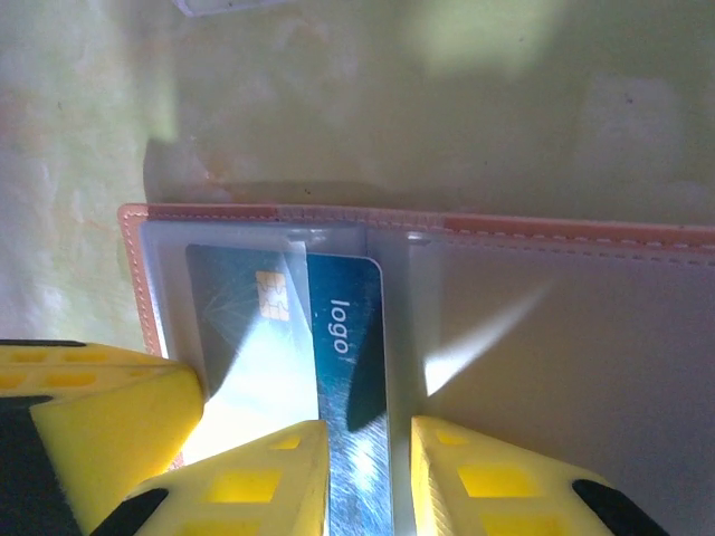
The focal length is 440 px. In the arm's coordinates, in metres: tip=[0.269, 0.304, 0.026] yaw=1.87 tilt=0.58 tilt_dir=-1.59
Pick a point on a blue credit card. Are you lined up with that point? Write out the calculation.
Blue credit card: pixel (254, 302)
Spot straight below the gripper: (372, 435)
Error right in the picture ≈ -0.029 m
Error up in the picture ≈ 0.027 m
Picture right, in the arm's axes = (cos(yaw), sin(yaw)) = (cos(1.87), sin(1.87)) = (-0.295, 0.956)
Picture up, in the arm's axes = (-sin(yaw), cos(yaw)) = (-0.956, -0.295)
Move = error right · picture right + error up · picture up = -0.029 · (-0.295, 0.956) + 0.027 · (-0.956, -0.295) = (-0.017, -0.036) m
Target = tip + move = (0.269, 0.304) + (-0.017, -0.036) = (0.252, 0.268) m
Distance to move = √((-0.017)² + (-0.036)²) = 0.040 m
Lined up (within 0.02 m)? 0.040 ≥ 0.02, so no
